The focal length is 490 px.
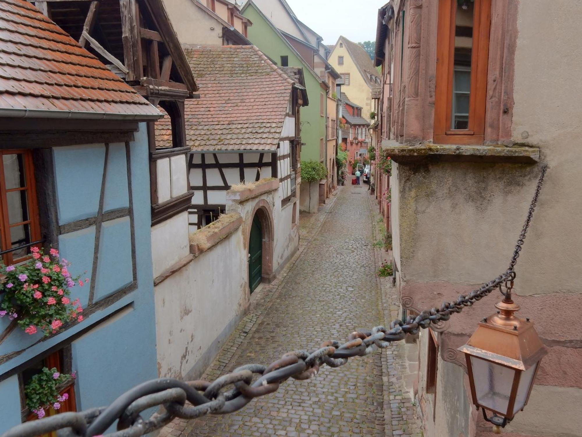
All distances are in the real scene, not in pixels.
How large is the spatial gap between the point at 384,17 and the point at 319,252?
343 inches

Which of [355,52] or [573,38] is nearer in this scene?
[573,38]

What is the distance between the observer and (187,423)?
7.94 metres

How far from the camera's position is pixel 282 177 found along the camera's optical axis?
53.9ft

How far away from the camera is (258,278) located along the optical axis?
1480cm

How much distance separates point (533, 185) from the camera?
3.92m

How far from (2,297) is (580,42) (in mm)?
5452

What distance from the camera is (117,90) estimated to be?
21.7 ft

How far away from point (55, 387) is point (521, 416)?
15.8 feet

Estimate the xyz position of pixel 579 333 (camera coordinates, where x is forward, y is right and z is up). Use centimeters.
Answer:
(403, 238, -95)

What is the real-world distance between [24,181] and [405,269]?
406 centimetres

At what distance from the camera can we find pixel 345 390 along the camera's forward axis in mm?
9008

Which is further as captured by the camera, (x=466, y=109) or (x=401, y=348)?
(x=401, y=348)

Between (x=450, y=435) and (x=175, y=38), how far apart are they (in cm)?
719

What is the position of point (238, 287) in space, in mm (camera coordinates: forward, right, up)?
(11961, -1289, -1682)

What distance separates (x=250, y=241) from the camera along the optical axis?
14047mm

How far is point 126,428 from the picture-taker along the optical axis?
1.40m

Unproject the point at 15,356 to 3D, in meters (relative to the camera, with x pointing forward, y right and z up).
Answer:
(4.77, -2.70, -1.34)

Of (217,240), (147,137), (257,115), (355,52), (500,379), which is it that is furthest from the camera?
(355,52)

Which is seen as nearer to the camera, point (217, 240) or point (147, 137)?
point (147, 137)

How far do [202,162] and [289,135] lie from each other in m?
4.52

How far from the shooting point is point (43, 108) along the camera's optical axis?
4.79 m

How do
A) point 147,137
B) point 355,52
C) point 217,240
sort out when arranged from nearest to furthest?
point 147,137 < point 217,240 < point 355,52
